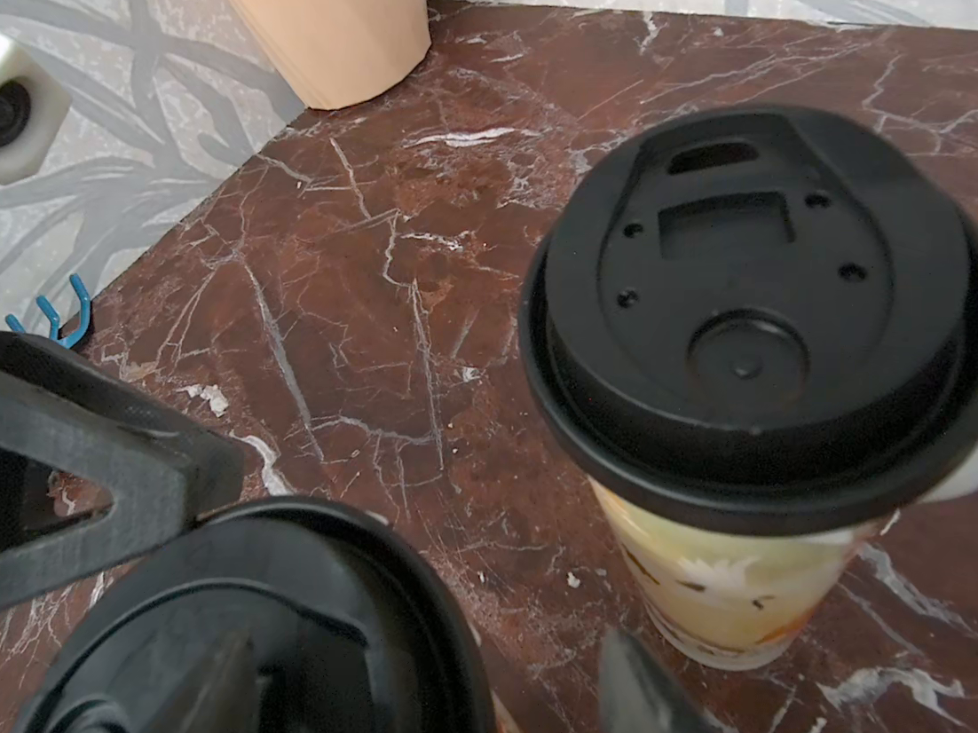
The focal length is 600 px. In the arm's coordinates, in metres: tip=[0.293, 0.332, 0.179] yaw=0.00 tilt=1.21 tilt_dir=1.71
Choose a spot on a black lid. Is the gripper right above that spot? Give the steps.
Black lid: at (765, 311)
Spot straight below the gripper: (432, 660)
Error right in the image ≈ 0.066 m
Error up in the image ≈ 0.048 m
Image right, in the arm's axes = (cos(yaw), sin(yaw)) = (cos(0.00), sin(0.00)) = (1.000, 0.000)
Image up, in the arm's axes = (-sin(yaw), cos(yaw)) = (0.000, 1.000)
Move = error right × image right + error up × image up = 0.066 × (1.000, 0.000) + 0.048 × (0.000, 1.000) = (0.066, 0.048) m
New position = tip + move = (0.293, 0.332) + (0.066, 0.048) = (0.359, 0.380) m
Length of the move = √(0.066² + 0.048²) = 0.082 m
Lined up (within 0.02 m)? 0.082 ≥ 0.02, so no
